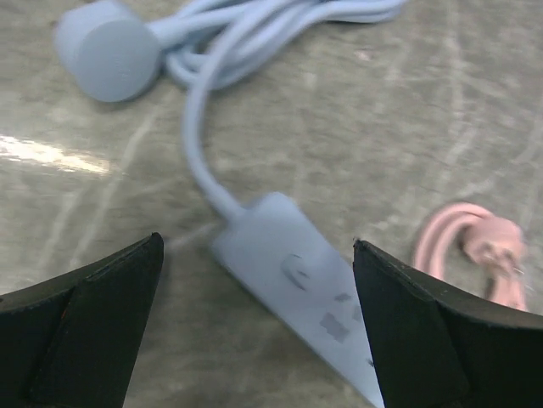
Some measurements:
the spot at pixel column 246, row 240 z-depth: 15.6 centimeters
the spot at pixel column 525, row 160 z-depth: 28.8 centimeters
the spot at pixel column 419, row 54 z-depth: 23.4 centimeters
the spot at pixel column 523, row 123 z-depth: 28.7 centimeters
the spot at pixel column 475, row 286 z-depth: 25.9 centimeters
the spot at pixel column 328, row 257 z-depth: 17.1 centimeters
